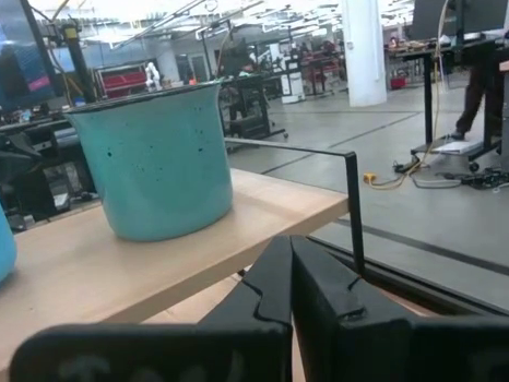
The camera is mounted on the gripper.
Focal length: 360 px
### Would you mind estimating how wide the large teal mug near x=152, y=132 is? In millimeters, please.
92 millimetres

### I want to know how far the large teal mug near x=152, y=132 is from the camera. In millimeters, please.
217 millimetres

